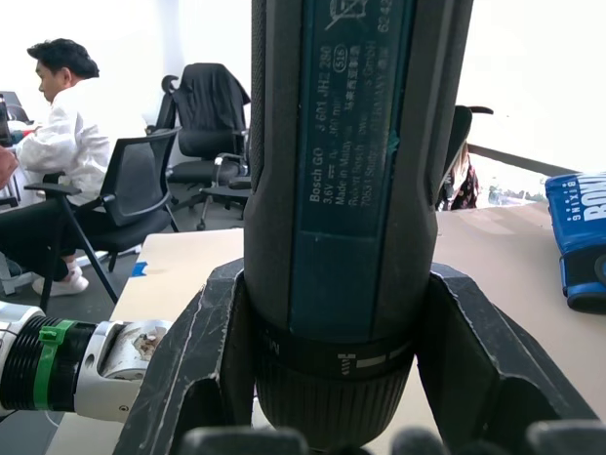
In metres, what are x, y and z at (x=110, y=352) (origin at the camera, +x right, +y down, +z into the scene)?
(-0.124, 0.081, 0.244)

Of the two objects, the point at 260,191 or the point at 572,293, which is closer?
the point at 260,191

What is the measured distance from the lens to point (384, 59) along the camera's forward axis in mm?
55

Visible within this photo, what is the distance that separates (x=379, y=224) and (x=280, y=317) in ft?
0.084

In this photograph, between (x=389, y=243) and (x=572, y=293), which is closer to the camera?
(x=389, y=243)

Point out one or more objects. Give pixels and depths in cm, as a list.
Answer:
- thick black cylindrical electric screwdriver (357,189): 6.0 cm

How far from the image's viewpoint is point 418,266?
0.067 m

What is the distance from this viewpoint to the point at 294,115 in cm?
5.9

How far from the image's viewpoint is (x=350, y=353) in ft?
0.230

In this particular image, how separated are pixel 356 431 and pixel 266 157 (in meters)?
0.061

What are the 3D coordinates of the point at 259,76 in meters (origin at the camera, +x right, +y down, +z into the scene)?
(-0.007, -0.024, 0.061)

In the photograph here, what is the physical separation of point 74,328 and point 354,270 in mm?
253

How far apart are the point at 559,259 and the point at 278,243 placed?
21.82 inches

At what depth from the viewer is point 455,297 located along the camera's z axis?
0.068 meters

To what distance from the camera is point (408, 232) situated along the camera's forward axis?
6.4 cm

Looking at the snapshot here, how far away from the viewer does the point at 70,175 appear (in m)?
1.393

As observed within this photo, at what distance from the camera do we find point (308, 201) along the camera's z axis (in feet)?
0.203

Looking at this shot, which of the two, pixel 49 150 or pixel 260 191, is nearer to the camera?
pixel 260 191
